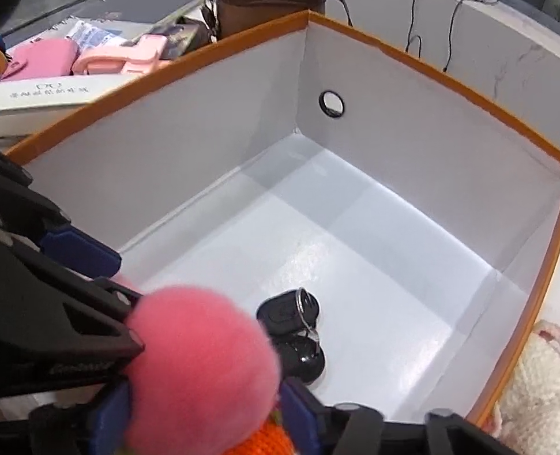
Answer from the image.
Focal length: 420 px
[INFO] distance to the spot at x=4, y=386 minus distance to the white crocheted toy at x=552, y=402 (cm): -11
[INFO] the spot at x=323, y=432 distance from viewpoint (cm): 9
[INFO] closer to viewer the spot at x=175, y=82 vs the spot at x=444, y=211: spot at x=175, y=82
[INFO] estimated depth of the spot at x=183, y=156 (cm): 27
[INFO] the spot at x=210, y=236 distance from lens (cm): 29
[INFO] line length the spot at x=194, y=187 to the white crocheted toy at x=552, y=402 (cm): 27
